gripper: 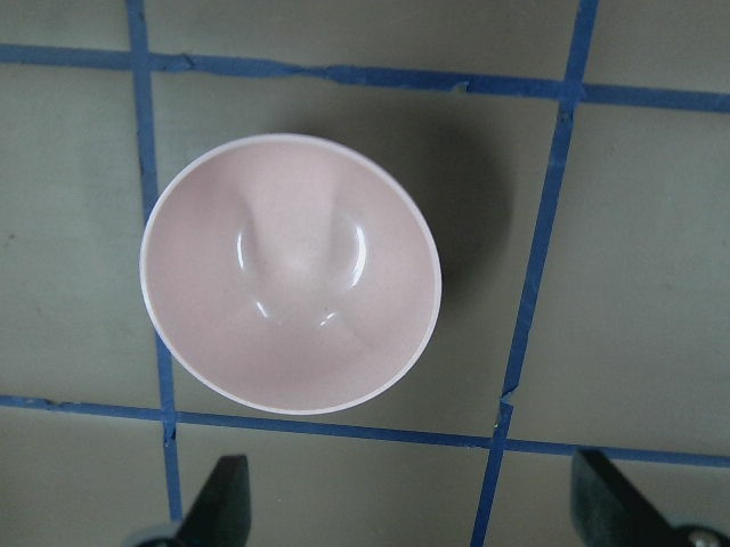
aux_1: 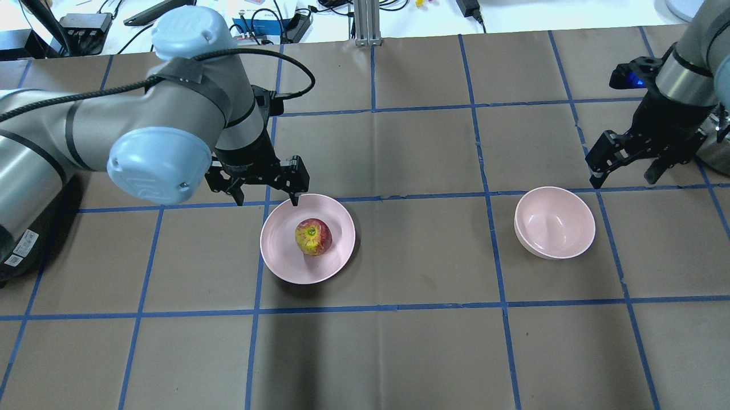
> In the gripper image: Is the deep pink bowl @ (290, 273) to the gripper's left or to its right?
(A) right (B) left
B
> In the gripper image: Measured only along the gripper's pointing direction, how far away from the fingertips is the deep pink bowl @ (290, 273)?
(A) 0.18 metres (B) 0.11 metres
A
